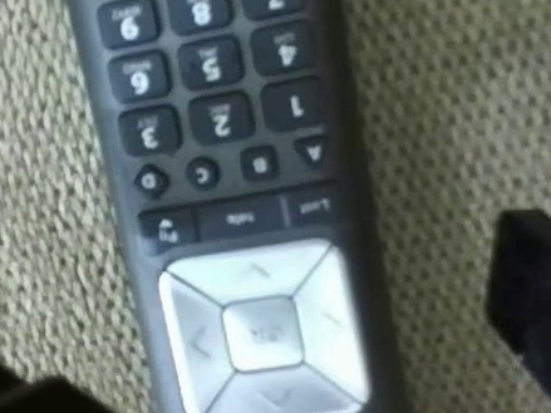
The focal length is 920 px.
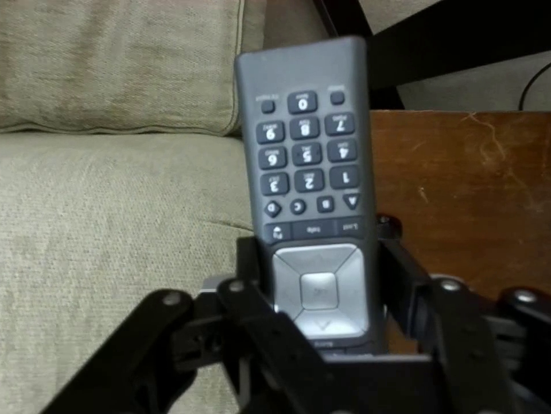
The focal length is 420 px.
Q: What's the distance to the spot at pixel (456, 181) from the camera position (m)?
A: 0.52 metres
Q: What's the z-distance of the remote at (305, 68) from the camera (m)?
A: 0.15 metres
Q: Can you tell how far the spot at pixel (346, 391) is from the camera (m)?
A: 0.08 metres
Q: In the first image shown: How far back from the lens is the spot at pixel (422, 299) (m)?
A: 0.19 metres
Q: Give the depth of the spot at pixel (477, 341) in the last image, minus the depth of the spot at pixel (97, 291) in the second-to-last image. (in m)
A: -0.10 metres
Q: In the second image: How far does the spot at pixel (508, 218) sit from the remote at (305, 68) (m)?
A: 0.48 metres
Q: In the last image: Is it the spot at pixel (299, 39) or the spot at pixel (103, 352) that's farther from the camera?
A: The spot at pixel (299, 39)
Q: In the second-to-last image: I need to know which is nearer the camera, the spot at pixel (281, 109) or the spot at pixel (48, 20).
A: The spot at pixel (281, 109)
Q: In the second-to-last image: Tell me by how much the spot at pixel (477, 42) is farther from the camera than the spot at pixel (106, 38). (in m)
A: 0.03 metres
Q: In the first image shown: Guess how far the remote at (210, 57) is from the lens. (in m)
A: 0.16 metres
